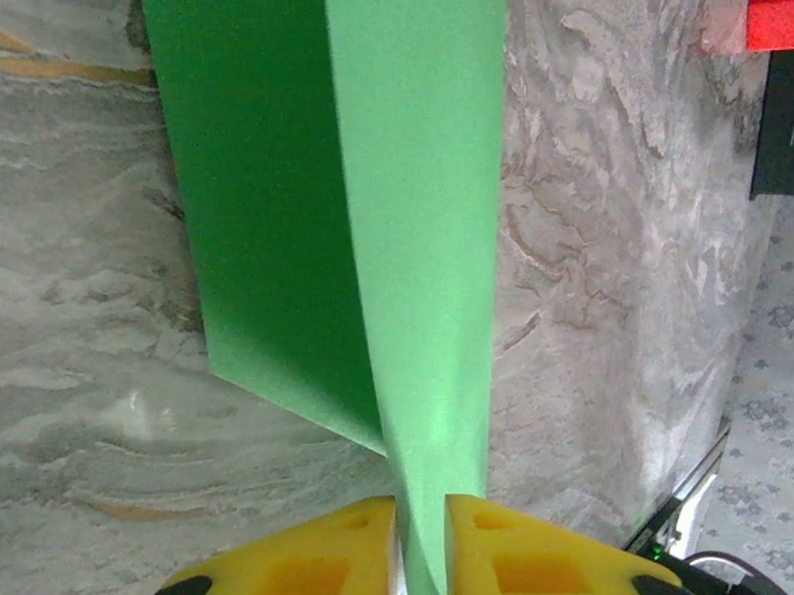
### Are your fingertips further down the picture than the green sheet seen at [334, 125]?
Yes.

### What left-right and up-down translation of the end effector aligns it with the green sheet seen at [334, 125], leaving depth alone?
That's 11 millimetres to the left and 65 millimetres up.

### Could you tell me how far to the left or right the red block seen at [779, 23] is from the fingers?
Estimate: 200 millimetres to the right.

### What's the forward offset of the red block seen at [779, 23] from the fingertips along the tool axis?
About 269 millimetres along the axis.

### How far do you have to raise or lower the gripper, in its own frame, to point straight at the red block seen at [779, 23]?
The TCP, moving up or down in the gripper frame to center on the red block seen at [779, 23], needs to go 97 millimetres up.

